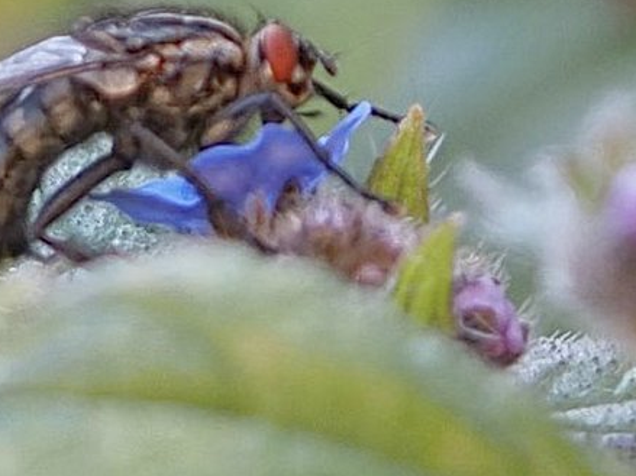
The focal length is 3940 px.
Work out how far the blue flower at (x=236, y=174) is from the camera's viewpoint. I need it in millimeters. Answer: 102mm.
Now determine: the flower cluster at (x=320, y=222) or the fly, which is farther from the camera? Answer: The fly.
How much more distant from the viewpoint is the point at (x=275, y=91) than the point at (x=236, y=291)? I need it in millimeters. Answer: 44mm.
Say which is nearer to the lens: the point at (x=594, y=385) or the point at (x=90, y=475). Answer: The point at (x=90, y=475).
